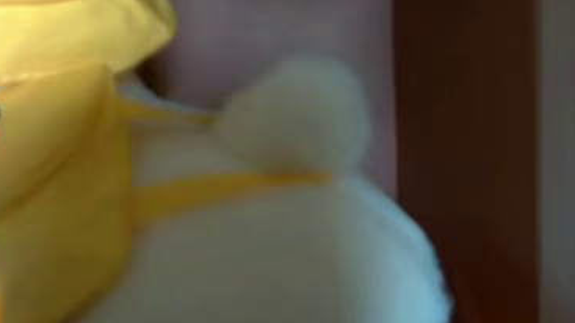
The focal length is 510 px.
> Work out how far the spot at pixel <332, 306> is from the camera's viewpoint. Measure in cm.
It's roughly 7.5 centimeters from the lens.
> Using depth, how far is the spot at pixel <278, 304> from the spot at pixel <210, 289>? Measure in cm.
That's roughly 1.0 centimeters.
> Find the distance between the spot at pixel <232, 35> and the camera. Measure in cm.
Looks like 16.1 centimeters.
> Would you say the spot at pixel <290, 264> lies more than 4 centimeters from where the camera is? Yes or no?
Yes
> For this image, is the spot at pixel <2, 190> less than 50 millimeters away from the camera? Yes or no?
No
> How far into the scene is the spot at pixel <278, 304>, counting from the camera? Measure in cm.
Looks like 7.5 centimeters.
